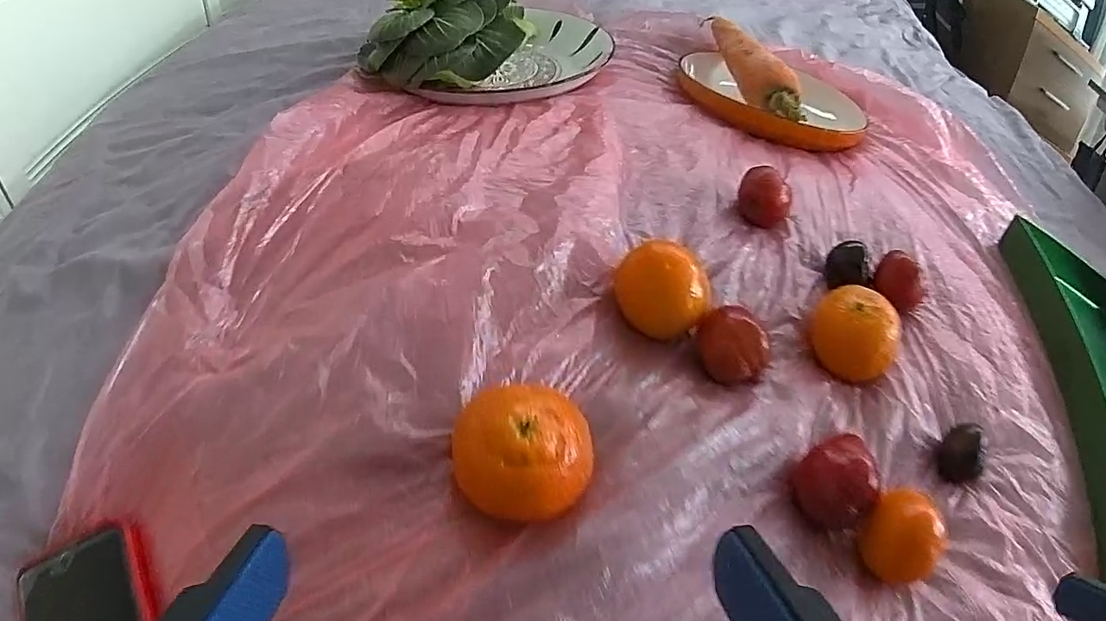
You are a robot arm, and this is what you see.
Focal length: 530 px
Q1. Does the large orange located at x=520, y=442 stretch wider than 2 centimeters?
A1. Yes.

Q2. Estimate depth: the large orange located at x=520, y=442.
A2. 15.3 centimeters.

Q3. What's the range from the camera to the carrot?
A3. 31.2 centimeters.

